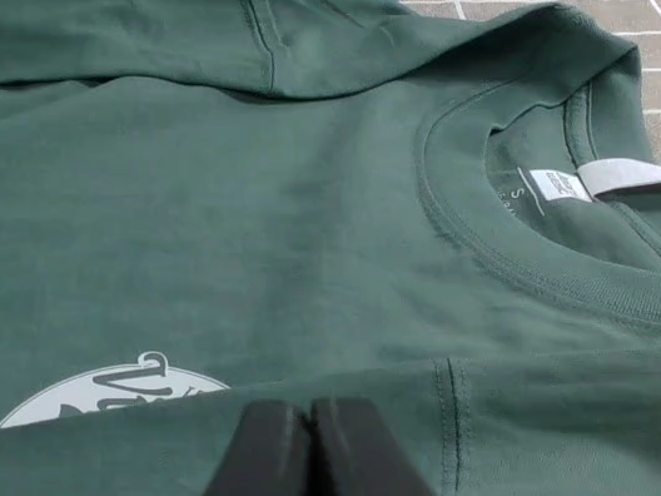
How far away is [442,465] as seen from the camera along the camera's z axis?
12.68 inches

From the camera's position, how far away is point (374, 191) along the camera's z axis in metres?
0.431

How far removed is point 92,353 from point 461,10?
300 mm

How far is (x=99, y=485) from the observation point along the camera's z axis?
12.18 inches

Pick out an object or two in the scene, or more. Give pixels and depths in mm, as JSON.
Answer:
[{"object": "white logo", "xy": [112, 393], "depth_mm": 339}]

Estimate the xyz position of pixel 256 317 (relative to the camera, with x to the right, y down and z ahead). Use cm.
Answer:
(-2.4, 2.3, 36.9)

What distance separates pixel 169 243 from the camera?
0.399 m

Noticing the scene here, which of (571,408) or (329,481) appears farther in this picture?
(571,408)

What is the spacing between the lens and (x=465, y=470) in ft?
1.053

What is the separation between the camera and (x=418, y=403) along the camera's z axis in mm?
339

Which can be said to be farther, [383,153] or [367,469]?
[383,153]

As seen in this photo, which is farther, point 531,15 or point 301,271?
point 531,15

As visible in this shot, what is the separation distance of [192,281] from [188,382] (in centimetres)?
4.9

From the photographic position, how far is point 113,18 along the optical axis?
0.499m

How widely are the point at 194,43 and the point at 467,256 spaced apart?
174mm

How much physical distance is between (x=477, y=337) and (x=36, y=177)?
0.591 feet

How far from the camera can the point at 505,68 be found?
0.495m

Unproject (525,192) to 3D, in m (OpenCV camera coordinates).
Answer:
(0.073, -0.021, 0.433)
